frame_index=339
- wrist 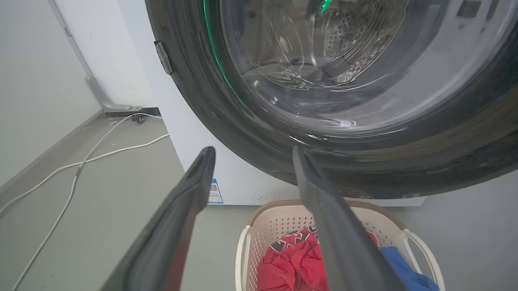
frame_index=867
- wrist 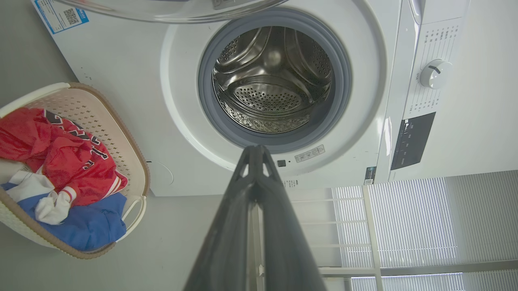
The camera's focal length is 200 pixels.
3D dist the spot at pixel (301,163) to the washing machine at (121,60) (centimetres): 50.8
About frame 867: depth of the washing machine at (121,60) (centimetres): 43.2
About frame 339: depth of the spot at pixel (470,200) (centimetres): 54.5
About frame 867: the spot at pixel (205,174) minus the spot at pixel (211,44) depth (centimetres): 18.8
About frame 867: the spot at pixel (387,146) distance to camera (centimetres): 48.7
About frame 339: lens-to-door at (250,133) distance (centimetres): 35.3
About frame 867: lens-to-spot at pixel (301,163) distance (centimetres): 55.9
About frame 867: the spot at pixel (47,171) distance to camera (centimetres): 35.2
